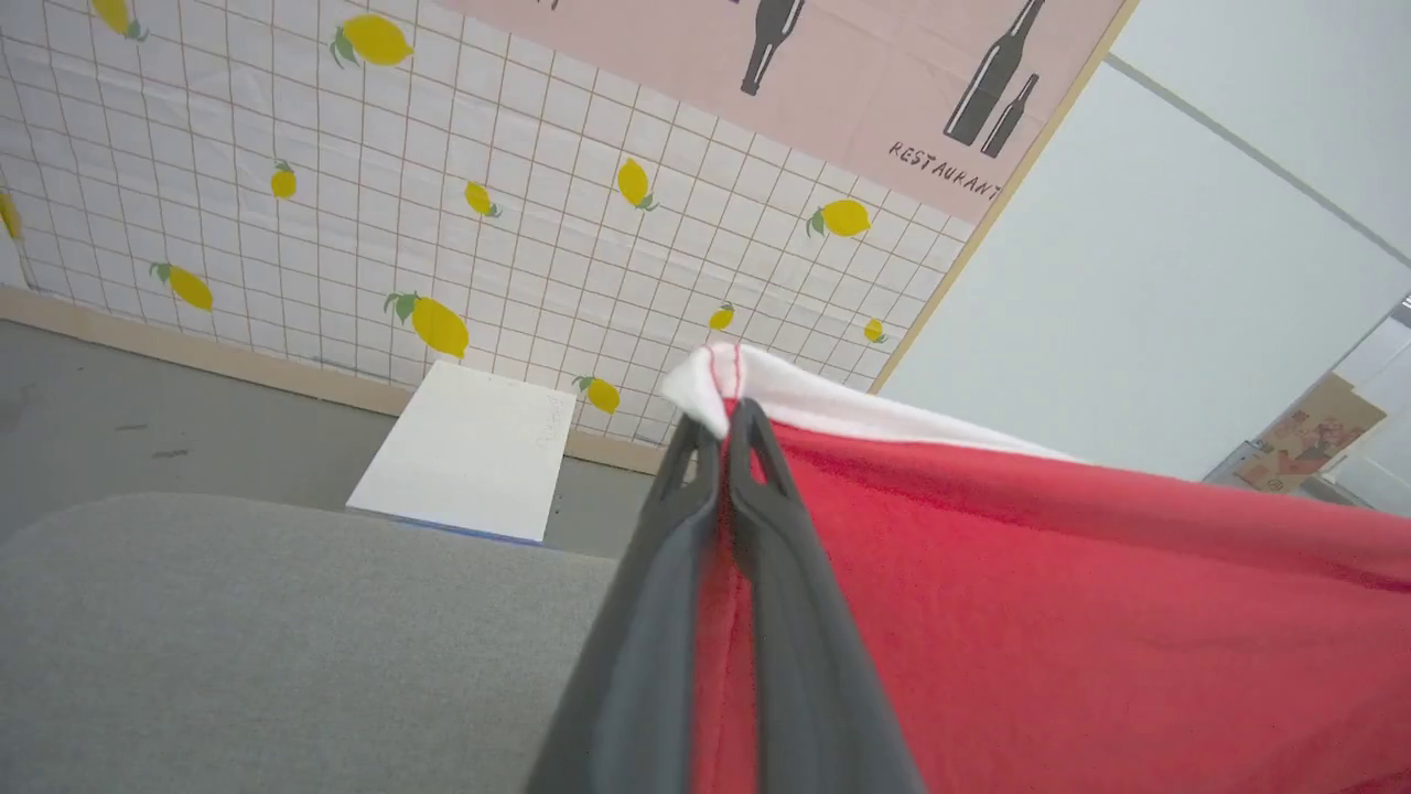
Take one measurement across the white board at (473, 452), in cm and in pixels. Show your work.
True span ≈ 22.0 cm
Edges: (391, 433), (558, 472)
Span in the image = √((558 − 391)² + (472 − 433)²) = 171 px
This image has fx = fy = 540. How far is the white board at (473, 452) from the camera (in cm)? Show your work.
Depth = focal length × true span / span in the image = 540 × 22.0 / 171 = 69.5 cm
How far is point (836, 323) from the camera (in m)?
0.824
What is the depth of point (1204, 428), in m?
1.276
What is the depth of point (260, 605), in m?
0.308
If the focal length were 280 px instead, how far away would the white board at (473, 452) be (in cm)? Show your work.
Depth = focal length × true span / span in the image = 280 × 22.0 / 171 = 36.0 cm
